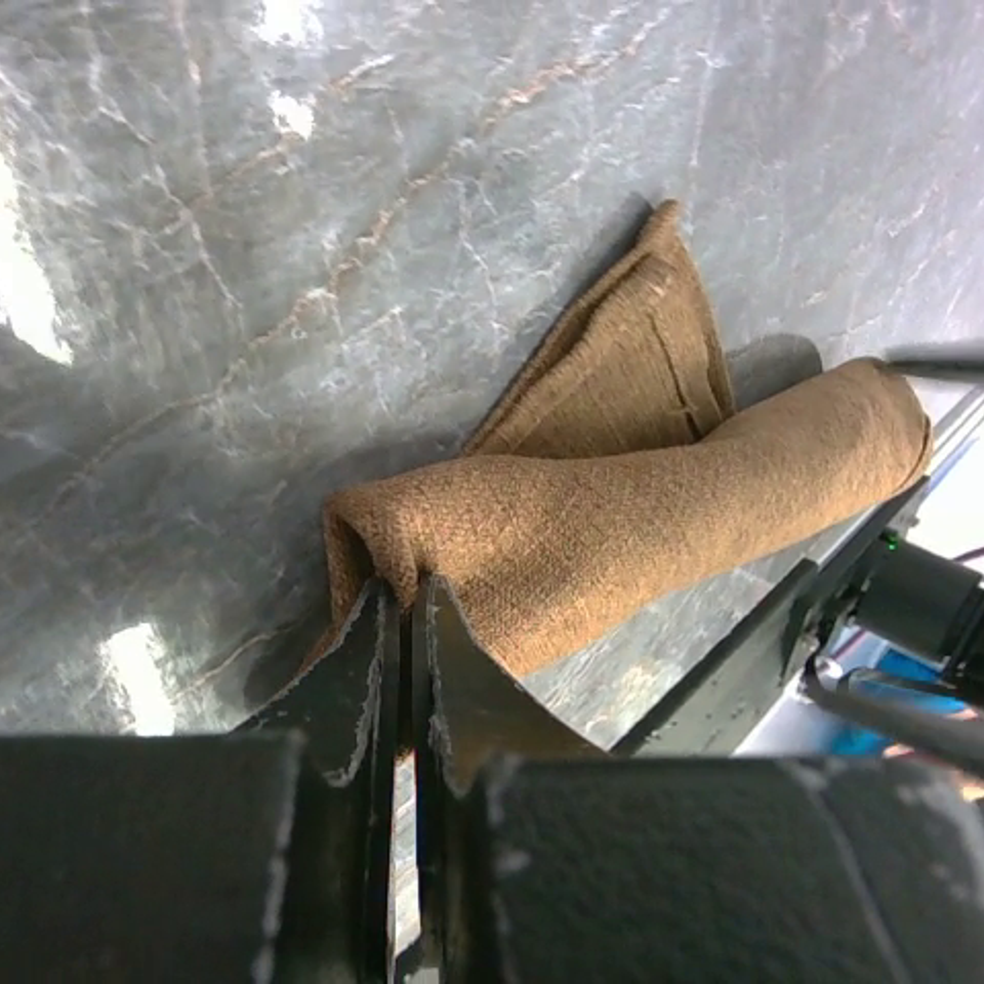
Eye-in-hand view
Q: Is the brown cloth at <613, 482> at a distance of less than 3 cm from the tips of the gripper fingers? Yes or no?
A: no
